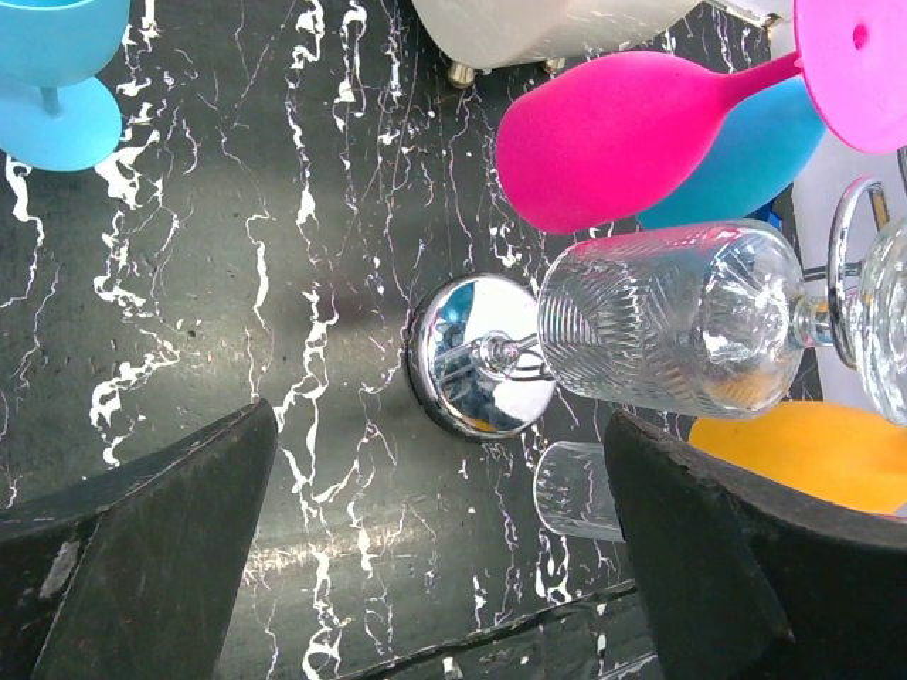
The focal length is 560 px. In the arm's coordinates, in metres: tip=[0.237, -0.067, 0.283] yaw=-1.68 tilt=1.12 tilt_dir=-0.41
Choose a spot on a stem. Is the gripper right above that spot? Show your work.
Stem: pixel (751, 81)
Spot straight below the gripper: (232, 426)
Offset right in the image ≈ 0.122 m
Offset up in the image ≈ 0.129 m
Image right, in the arm's axes = (cos(yaw), sin(yaw)) = (cos(-1.68), sin(-1.68)) = (-0.109, -0.994)
Image up, in the arm's axes = (-sin(yaw), cos(yaw)) = (0.994, -0.109)
Move = offset right × image right + offset up × image up = 0.122 × (-0.109, -0.994) + 0.129 × (0.994, -0.109) = (0.115, -0.135) m
Goal = tip + move = (0.237, -0.067) + (0.115, -0.135) = (0.352, -0.202) m
Distance to move = √(0.115² + (-0.135)²) = 0.177 m
Lined up (within 0.02 m)? 0.177 ≥ 0.02, so no
